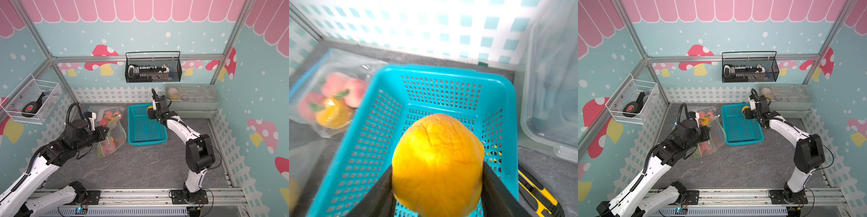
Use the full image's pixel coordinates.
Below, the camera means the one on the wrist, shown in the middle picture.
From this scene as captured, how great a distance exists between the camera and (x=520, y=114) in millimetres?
187

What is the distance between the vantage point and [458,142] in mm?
79

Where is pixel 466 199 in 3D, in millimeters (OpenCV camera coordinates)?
(20, 50, 72)

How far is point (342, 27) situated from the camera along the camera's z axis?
47.9cm

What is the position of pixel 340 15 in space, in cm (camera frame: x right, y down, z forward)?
(-32.1, -30.3, 42.7)

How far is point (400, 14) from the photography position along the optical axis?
0.350 meters

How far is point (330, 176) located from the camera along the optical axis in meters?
0.193

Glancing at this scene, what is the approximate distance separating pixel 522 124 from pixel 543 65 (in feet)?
0.285

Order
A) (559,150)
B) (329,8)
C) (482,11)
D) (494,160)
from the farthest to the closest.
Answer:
(329,8)
(482,11)
(494,160)
(559,150)

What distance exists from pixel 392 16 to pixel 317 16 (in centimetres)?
34.6

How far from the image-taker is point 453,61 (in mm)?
367

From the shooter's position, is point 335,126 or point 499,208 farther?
point 335,126

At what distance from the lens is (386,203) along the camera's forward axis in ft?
0.285

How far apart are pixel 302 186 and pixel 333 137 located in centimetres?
11.4

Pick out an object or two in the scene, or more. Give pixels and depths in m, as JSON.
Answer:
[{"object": "teal basket", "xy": [436, 68], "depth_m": 0.234}]

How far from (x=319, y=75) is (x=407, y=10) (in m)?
0.295

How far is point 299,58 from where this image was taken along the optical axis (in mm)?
537

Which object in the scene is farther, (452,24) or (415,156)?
(452,24)
